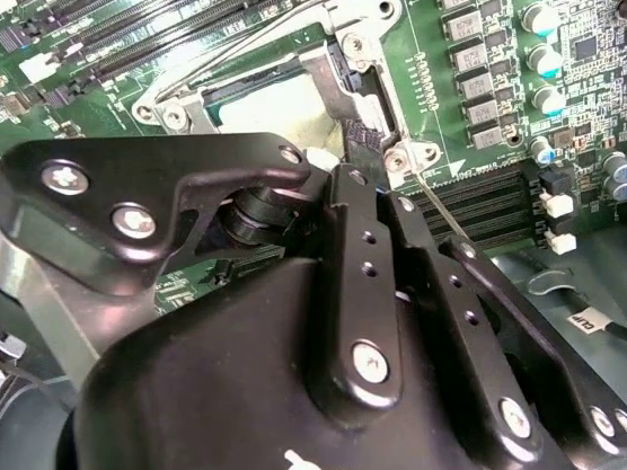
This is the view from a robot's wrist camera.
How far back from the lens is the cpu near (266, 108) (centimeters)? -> I'd say 15.9cm.
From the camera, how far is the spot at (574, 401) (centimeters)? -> Roughly 9.0cm.
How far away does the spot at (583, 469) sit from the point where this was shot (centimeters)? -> Depth: 8.7cm.
